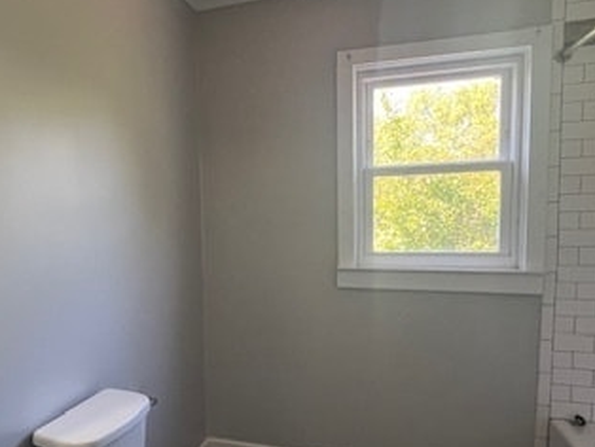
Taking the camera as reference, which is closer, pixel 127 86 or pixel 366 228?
pixel 127 86

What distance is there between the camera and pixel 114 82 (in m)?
1.81

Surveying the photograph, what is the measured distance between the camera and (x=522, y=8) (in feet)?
7.93

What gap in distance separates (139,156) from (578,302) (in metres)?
1.94

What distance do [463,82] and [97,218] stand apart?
176cm

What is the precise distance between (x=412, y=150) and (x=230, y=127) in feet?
2.89

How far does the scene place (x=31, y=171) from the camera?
1346mm

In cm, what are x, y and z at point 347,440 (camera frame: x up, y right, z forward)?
(-110, 23, 260)

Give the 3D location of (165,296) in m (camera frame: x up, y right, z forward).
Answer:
(-0.33, -0.60, 2.22)

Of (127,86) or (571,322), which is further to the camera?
(571,322)

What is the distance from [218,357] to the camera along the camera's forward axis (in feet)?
8.81

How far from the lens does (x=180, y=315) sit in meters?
2.38

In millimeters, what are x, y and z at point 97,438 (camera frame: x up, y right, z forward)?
(-583, -542, 1270)

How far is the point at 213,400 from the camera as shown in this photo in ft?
8.86

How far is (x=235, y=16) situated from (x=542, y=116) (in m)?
1.45

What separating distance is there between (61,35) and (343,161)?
1.41 metres

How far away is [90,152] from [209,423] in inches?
67.9

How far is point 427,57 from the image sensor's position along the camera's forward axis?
2.47 meters

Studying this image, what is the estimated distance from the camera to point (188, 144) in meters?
2.51

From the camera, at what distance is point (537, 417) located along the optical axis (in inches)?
96.7
